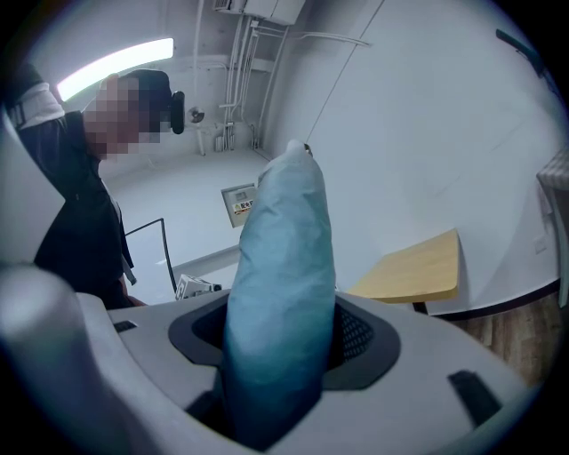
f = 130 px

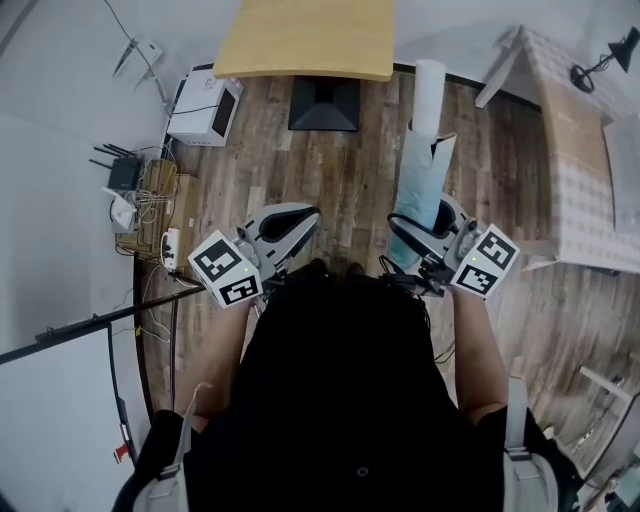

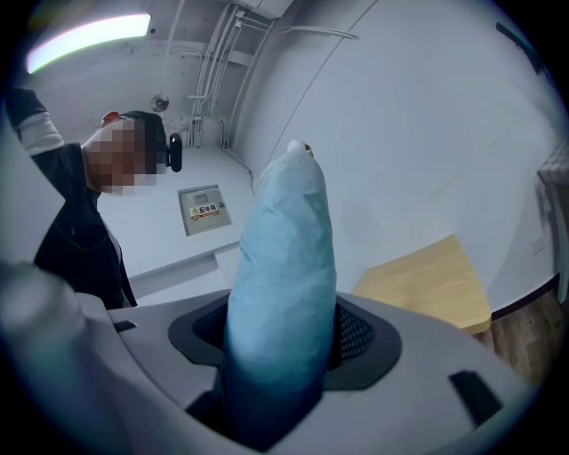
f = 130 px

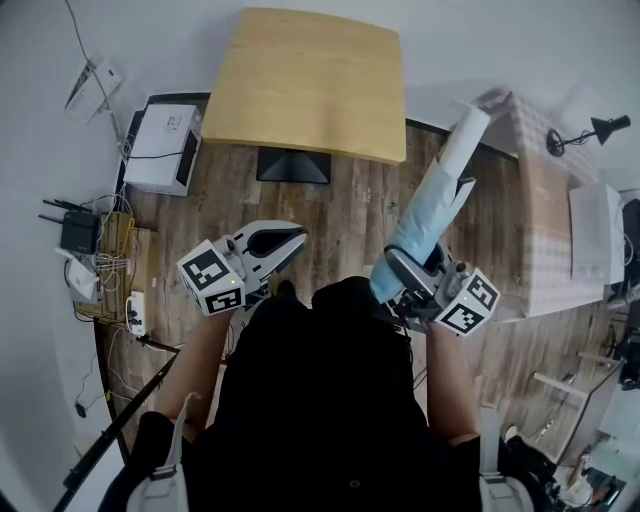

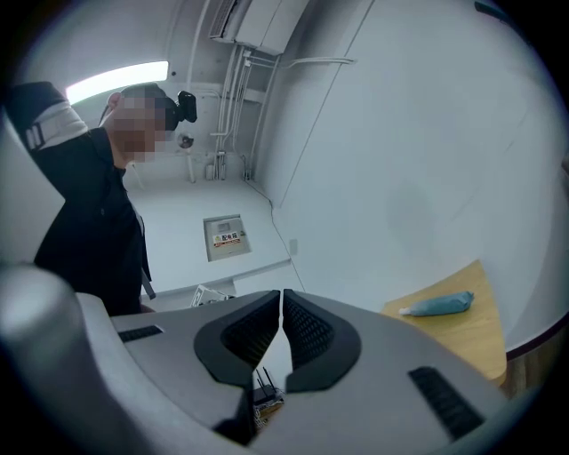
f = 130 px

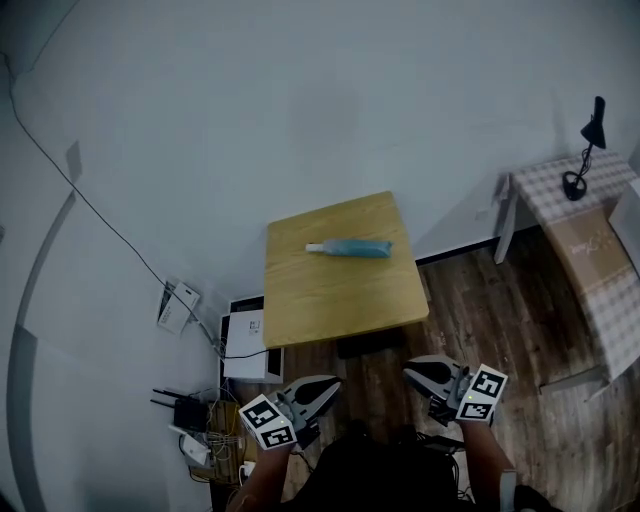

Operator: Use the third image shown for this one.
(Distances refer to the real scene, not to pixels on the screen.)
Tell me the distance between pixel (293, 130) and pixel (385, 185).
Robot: They're about 0.88m apart.
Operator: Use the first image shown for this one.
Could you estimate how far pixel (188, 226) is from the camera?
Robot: Roughly 1.28m from the viewpoint.
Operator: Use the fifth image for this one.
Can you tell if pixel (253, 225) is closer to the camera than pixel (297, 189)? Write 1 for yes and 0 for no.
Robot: 0
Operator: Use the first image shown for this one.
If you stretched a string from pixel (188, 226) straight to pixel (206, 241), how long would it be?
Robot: That's roughly 0.28m.
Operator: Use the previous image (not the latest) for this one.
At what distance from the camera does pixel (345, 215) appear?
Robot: Roughly 0.94m.
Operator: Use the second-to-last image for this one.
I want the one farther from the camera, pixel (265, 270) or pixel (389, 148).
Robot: That's pixel (265, 270).
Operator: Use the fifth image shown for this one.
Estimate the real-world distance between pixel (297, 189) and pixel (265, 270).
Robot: Just about 0.90m.
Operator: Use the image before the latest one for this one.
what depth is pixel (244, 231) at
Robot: Roughly 1.56m from the viewpoint.
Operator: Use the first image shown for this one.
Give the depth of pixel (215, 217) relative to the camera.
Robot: Depth: 1.41m.
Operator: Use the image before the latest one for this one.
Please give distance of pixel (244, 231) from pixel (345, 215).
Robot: Looks like 1.13m.
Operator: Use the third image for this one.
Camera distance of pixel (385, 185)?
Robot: Roughly 0.67m from the viewpoint.
